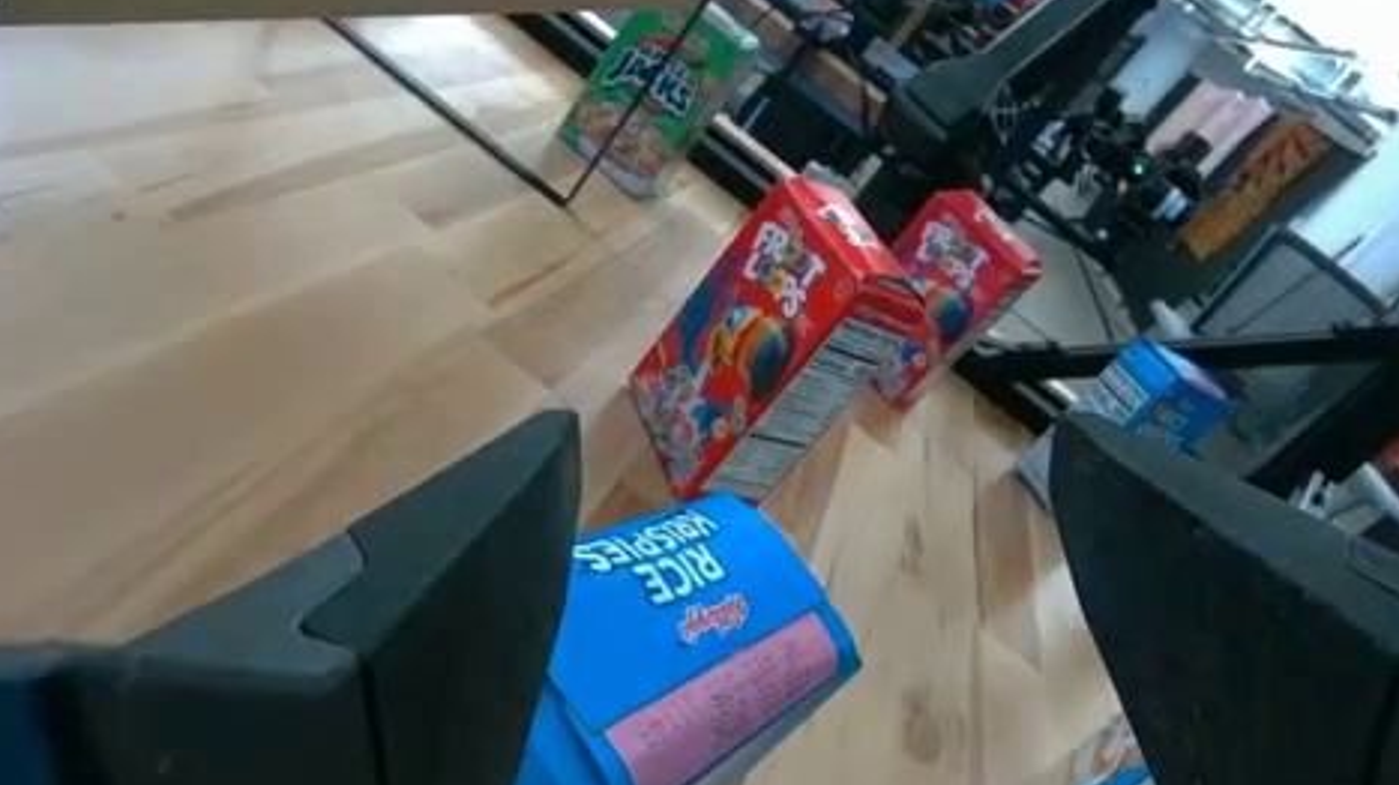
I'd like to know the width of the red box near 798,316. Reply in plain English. I'd estimate 8.1 cm.
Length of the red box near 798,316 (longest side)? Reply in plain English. Estimated 12.9 cm.
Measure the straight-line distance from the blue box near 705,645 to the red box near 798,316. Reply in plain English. Roughly 23.5 cm in a straight line.
